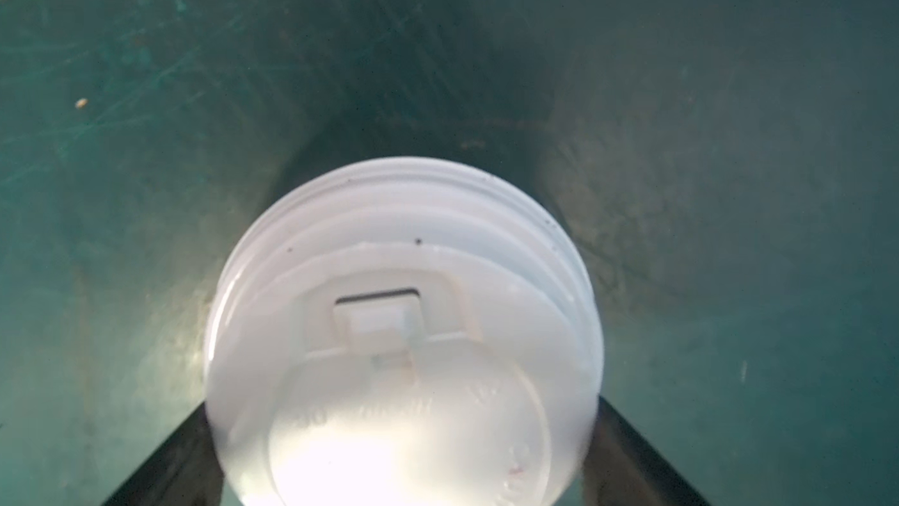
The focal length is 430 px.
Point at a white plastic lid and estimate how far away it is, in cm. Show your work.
Pixel: (405, 344)
Endpoints: (205, 366), (602, 366)
Apparent size = 602 − 205 = 397 px
Actual size ≈ 8.2 cm
Depth = focal length × actual size ÷ apparent size = 430 × 8.2 ÷ 397 = 8.9 cm
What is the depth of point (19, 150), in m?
0.109
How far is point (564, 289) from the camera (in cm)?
9.0
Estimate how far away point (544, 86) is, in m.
0.102
